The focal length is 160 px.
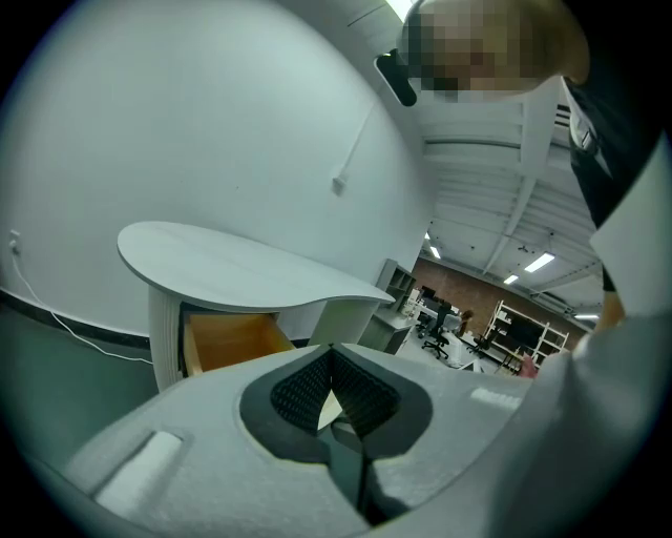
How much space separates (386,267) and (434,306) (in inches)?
125.03

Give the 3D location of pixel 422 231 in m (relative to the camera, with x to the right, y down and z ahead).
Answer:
(1.384, -0.554, 2.275)

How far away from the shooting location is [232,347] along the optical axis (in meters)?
0.36

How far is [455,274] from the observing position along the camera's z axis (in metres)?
5.59

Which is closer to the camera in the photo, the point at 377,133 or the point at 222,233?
the point at 222,233

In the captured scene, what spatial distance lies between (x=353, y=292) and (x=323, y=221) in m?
0.62

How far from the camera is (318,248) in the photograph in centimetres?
109.0

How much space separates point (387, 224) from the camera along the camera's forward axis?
5.103ft

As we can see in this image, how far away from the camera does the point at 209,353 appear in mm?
303

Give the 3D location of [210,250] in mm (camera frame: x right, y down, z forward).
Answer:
(-313, -41, 338)

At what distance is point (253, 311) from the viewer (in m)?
0.21

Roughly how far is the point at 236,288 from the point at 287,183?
75.7 centimetres

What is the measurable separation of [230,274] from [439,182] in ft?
10.43

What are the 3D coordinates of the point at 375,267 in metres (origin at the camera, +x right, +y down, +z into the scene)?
(0.435, 0.007, 1.660)

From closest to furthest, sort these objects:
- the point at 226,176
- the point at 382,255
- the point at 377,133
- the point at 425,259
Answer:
the point at 226,176 → the point at 377,133 → the point at 382,255 → the point at 425,259

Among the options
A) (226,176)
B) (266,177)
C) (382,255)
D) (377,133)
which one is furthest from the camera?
(382,255)

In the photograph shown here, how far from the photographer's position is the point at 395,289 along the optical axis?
6.323 ft

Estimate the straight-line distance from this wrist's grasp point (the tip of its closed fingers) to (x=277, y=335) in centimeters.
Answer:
34.9

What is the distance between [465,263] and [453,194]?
4541 millimetres

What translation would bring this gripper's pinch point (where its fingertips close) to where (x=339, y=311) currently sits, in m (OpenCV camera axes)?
(0.019, 0.197, 0.754)

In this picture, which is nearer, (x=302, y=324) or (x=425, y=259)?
(x=302, y=324)

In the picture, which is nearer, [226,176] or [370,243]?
[226,176]

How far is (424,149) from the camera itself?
1.61 metres

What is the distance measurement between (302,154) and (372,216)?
791 millimetres

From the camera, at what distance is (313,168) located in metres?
0.86

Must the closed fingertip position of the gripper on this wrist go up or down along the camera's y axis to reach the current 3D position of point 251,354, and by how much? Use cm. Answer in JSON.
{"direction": "down", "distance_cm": 19.2}

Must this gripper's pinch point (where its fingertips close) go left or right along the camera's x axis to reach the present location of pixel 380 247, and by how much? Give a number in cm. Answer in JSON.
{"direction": "right", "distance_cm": 46.9}
